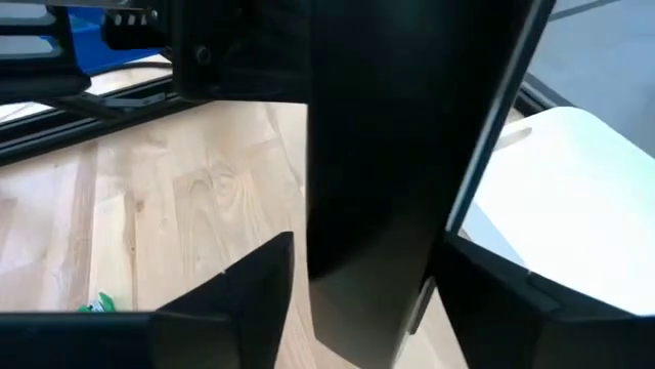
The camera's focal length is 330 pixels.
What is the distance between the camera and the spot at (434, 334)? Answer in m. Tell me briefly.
0.274 m from the camera.
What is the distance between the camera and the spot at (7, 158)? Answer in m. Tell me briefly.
0.439 m from the camera.
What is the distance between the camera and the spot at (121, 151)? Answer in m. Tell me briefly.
0.443 m from the camera.
